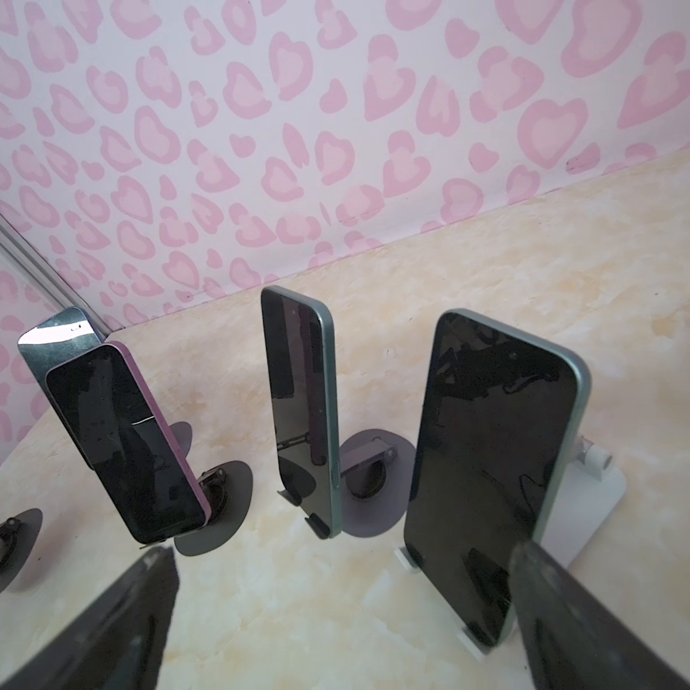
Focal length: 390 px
- Where should a robot be, left or right of the purple-edged phone, to pull it away from the side edge of the picture it's nearest?
= right
- Quick one, camera's view: which side of the purple-edged phone is closer to the gripper, right or left?
= right
